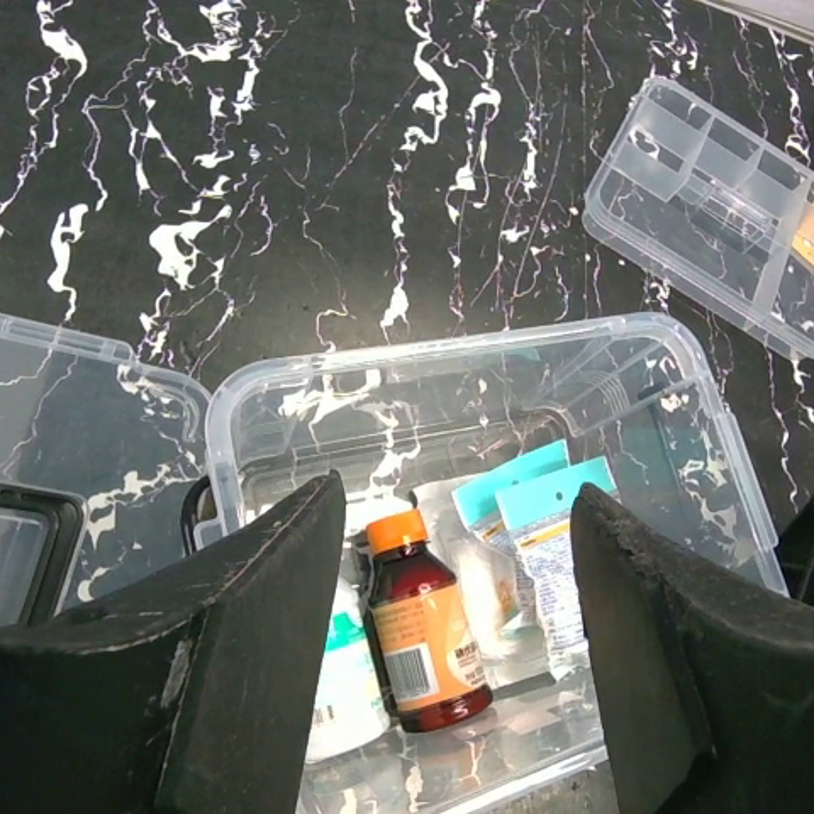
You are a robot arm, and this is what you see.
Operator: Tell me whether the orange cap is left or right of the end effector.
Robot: Left for the orange cap.
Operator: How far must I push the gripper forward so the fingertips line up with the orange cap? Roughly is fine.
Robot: 8 cm along the approach axis.
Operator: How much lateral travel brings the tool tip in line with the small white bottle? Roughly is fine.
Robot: 5 cm to the left or so.
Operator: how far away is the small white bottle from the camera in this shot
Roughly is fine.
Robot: Roughly 28 cm.
